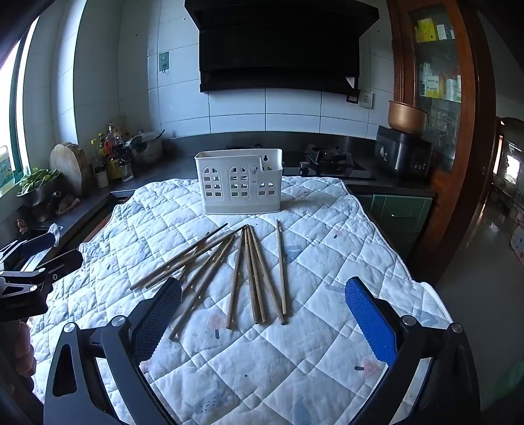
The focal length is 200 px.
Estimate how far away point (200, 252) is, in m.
0.351
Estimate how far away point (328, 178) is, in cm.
66.8
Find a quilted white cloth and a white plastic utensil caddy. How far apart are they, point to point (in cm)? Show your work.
Quilted white cloth: at (313, 369), depth ≈ 18.5 cm
White plastic utensil caddy: at (239, 180), depth ≈ 43.8 cm
Offset across the image ≈ 28.7 cm
Depth offset = 43.8 − 18.5 = 25.3 cm
Straight-line distance = √(offset across the image² + depth offset²) = √(28.7² + 25.3²) = 38.3 cm
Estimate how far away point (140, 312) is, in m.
0.072
